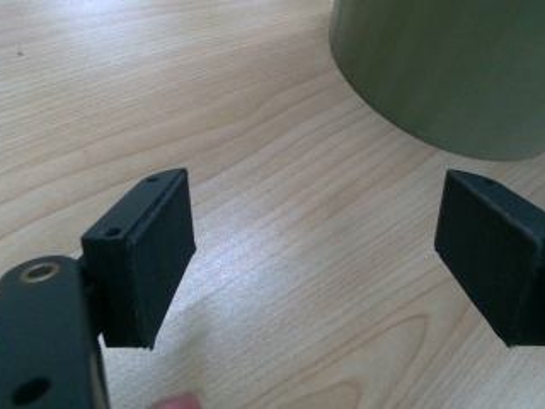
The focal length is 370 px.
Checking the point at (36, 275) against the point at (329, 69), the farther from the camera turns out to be the point at (329, 69).
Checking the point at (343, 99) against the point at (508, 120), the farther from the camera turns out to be the point at (343, 99).
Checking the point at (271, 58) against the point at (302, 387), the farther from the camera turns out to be the point at (271, 58).
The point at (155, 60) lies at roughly 19.6 centimeters from the camera.
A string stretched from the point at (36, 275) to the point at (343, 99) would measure 16.8 centimeters.
